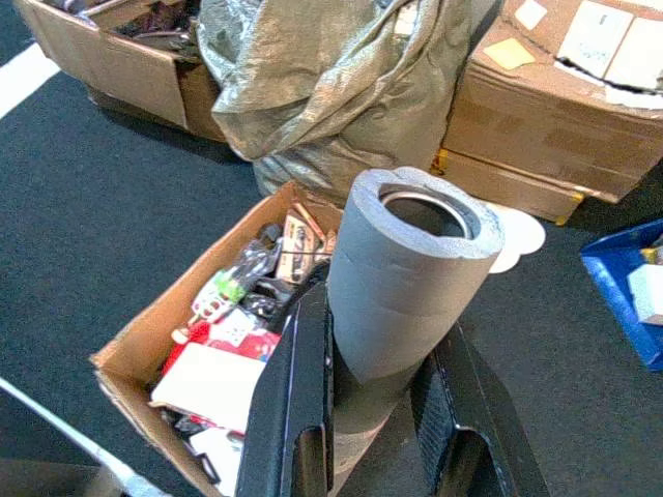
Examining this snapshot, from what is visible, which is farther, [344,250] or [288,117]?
[288,117]

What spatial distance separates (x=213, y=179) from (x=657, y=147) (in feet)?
3.123

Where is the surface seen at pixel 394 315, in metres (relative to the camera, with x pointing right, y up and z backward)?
(0.010, -0.012, -0.065)

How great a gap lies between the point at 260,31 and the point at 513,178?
60.2 cm

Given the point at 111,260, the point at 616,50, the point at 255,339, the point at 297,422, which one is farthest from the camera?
the point at 111,260

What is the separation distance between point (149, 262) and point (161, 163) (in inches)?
12.41

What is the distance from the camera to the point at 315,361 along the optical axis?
6.9 cm

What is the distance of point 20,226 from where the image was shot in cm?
105.4

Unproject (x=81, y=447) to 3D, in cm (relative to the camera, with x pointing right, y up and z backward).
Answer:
(-44.1, -36.7, -73.0)

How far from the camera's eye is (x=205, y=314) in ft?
2.421

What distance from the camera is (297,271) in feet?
2.678

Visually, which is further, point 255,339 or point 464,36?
point 464,36

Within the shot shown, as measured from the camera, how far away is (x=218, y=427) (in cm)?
61.9

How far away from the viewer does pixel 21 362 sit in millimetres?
856

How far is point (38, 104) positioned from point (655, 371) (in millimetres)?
1762

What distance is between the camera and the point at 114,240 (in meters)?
1.009

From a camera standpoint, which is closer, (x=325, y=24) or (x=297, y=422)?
(x=297, y=422)

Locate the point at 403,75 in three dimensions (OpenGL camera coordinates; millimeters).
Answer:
(125, 286, -718)

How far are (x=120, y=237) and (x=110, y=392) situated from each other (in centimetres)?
49.3

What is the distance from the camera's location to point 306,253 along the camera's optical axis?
0.835m

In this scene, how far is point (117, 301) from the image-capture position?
92.1cm

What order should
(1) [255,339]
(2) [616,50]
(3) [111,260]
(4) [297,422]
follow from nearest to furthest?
(4) [297,422]
(1) [255,339]
(2) [616,50]
(3) [111,260]

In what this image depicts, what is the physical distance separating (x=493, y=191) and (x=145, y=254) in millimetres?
826
